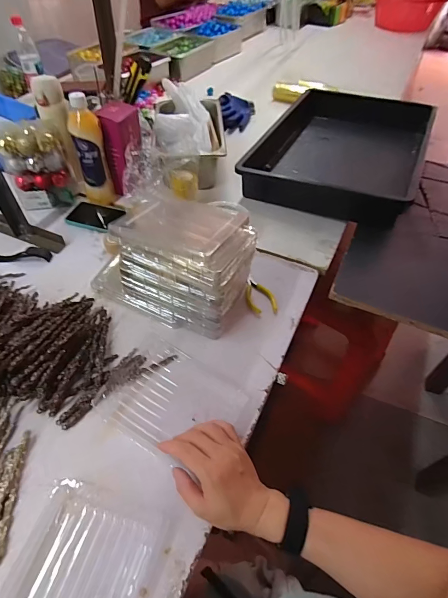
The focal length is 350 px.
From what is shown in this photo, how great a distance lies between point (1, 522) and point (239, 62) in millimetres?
1608

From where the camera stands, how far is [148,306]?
0.587m

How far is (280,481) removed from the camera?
108.4 cm

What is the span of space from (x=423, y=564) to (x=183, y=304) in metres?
0.419

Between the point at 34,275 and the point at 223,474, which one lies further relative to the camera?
the point at 34,275

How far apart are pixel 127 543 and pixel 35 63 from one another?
4.406ft

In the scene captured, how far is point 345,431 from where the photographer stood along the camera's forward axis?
1.094 metres

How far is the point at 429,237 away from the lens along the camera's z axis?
0.737 metres

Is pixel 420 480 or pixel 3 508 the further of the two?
pixel 420 480

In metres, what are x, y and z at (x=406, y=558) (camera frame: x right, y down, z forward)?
(0.188, 0.269, 0.348)

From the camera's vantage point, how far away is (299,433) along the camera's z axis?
1.109m

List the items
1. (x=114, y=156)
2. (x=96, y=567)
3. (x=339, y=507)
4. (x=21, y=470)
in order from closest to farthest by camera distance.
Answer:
1. (x=96, y=567)
2. (x=21, y=470)
3. (x=114, y=156)
4. (x=339, y=507)

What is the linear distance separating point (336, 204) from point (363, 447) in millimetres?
767

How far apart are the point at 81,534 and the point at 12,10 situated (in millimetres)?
2416

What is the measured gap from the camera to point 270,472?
1093mm

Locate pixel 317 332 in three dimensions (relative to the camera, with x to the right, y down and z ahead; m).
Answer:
(0.299, 0.112, 1.133)

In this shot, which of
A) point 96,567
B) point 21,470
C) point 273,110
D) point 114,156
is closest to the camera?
point 96,567

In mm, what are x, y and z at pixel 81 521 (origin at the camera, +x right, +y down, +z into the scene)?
(-169, 265, 382)

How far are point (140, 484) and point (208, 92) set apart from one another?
124.2 cm

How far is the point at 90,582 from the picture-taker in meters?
0.346

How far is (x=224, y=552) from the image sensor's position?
574mm

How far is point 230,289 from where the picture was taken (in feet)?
1.720
